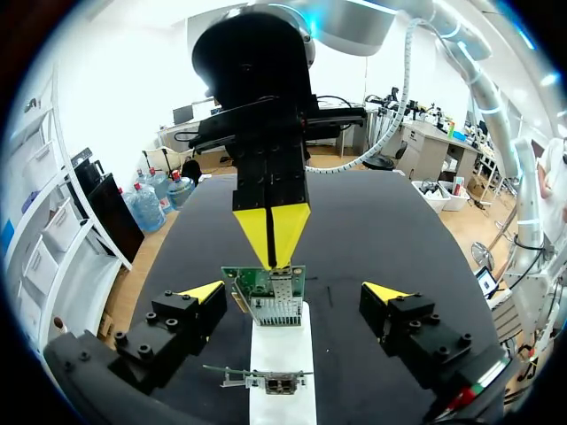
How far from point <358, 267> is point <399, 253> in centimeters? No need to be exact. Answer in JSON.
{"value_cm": 10}

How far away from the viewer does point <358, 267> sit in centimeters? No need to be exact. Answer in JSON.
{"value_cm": 30}

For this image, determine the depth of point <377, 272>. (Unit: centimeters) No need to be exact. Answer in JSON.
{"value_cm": 29}

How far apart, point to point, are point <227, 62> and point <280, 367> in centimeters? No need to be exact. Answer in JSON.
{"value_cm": 30}

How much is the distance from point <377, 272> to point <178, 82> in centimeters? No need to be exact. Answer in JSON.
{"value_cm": 347}

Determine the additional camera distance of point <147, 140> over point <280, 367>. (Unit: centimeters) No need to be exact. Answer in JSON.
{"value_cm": 159}

